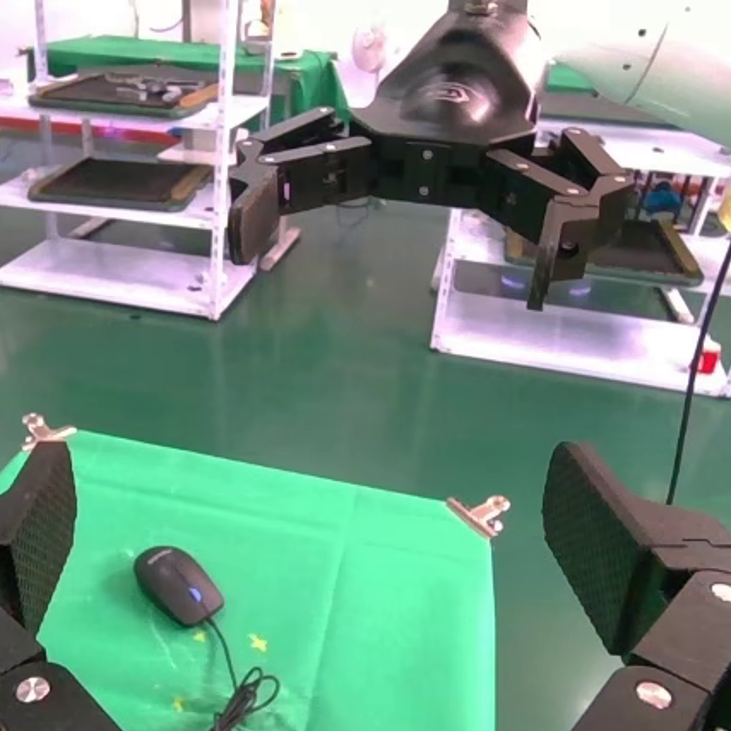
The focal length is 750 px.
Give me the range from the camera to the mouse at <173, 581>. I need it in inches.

28.6 inches.

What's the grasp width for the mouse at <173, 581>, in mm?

56 millimetres.

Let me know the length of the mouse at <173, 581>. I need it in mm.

92 millimetres.

